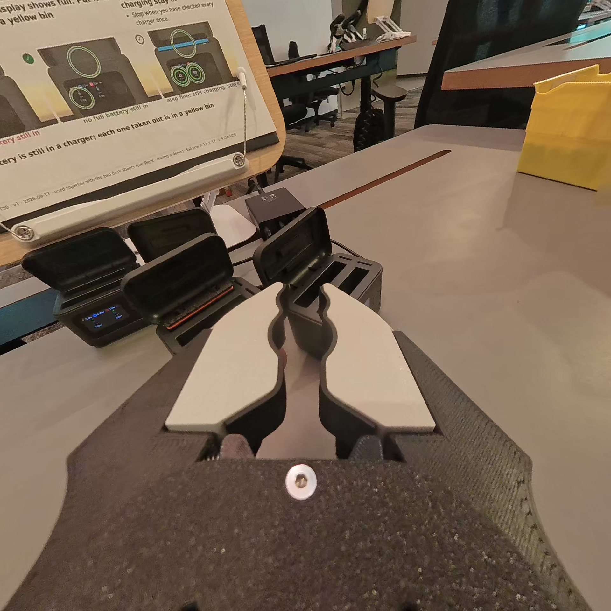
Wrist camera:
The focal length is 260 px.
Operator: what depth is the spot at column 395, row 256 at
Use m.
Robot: 0.282 metres
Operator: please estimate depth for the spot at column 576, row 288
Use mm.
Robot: 213 millimetres
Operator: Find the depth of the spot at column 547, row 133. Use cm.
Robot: 32.2 centimetres
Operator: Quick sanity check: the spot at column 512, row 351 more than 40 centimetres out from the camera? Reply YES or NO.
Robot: NO
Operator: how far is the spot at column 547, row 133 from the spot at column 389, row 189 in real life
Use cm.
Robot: 19.5 centimetres
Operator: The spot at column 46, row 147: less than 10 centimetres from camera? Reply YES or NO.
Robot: NO
